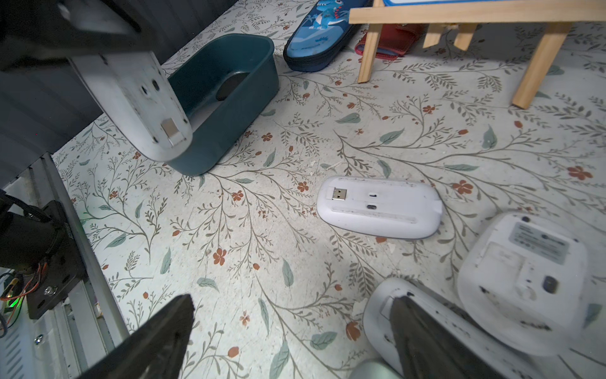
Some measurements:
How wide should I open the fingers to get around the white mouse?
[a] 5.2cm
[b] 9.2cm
[a] 5.2cm
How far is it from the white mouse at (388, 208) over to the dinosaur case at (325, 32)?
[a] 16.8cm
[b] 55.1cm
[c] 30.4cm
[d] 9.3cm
[c] 30.4cm
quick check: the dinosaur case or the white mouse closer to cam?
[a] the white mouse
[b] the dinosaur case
[a] the white mouse
